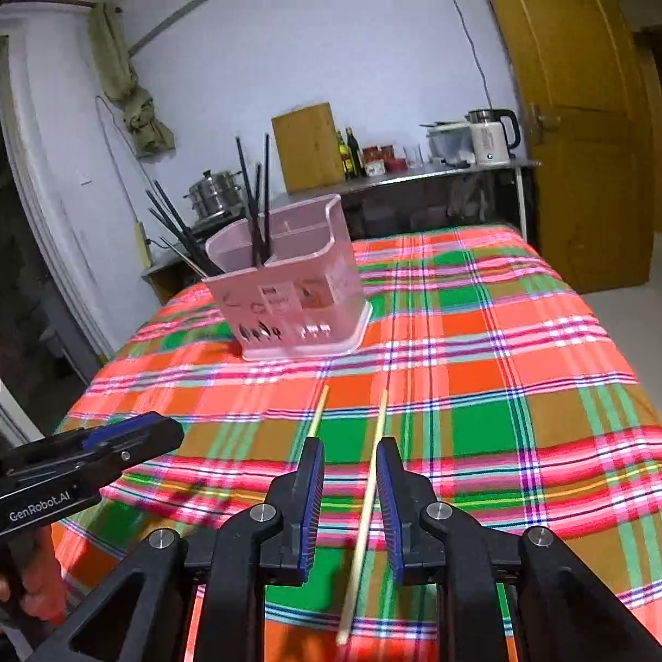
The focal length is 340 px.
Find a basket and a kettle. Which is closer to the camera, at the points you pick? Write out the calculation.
Basket: at (302, 304), depth ≈ 31.0 cm
Kettle: at (492, 148), depth ≈ 100.0 cm
Compare the depths: 31.0 < 100.0
Closer to the camera: basket
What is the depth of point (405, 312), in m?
0.36
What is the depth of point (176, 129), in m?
1.32
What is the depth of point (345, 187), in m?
1.26
